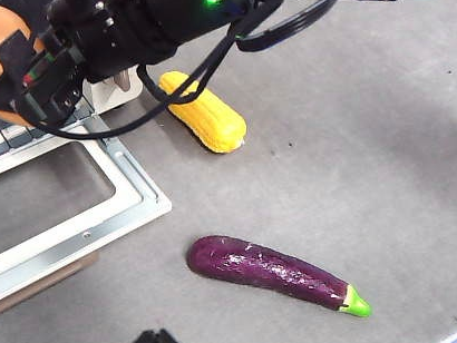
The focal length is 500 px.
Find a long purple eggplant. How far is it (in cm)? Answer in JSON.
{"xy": [219, 257], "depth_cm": 46.6}
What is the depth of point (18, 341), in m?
0.460
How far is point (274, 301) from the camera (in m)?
0.478
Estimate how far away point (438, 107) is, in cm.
60.1
